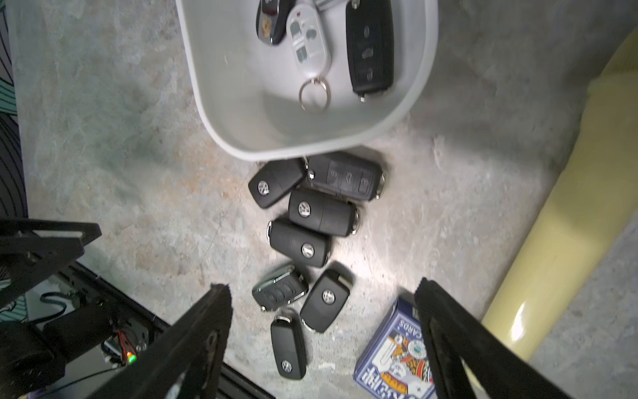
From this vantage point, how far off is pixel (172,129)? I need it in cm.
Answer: ~26.8 cm
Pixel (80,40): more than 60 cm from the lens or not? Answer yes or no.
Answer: no
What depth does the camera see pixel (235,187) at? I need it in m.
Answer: ~0.247 m
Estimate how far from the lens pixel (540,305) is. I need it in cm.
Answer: ~14.7 cm
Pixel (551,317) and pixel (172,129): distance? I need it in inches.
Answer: ~15.0 in
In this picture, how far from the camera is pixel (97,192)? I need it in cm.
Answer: ~32.4 cm
